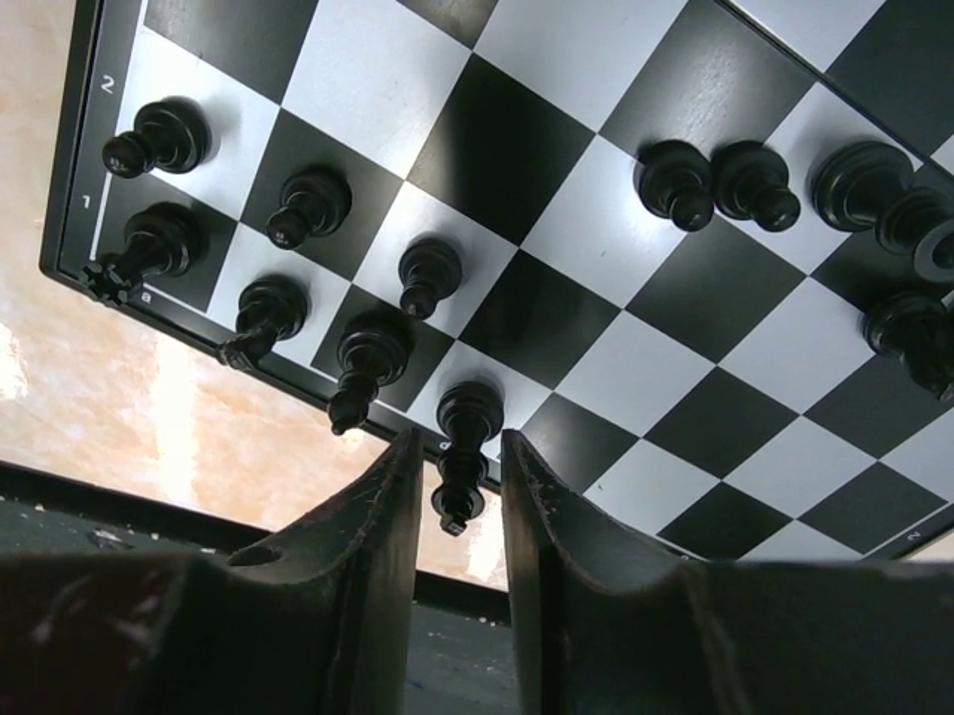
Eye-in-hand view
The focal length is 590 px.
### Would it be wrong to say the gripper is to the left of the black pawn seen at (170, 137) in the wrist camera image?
yes

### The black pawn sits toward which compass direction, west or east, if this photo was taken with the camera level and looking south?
east

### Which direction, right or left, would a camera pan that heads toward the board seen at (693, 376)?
right

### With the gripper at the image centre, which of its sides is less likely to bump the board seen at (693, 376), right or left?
left

